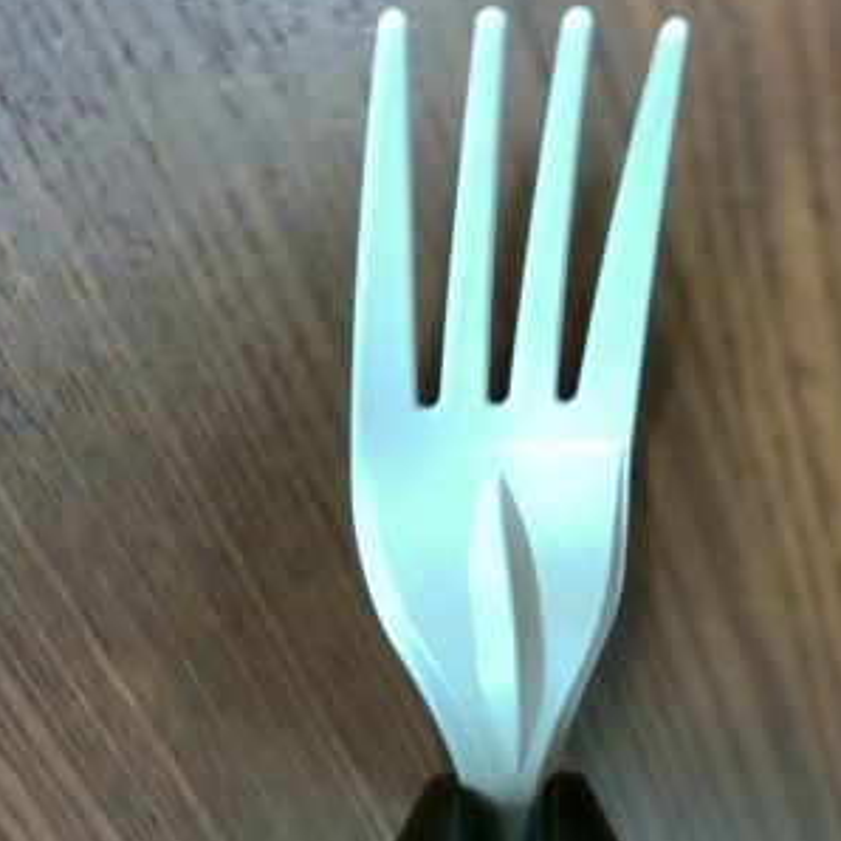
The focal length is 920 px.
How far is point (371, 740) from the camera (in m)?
0.099
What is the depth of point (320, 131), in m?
0.082
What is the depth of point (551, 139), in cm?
8.5
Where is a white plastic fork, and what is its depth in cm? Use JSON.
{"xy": [486, 478], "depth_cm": 8.7}
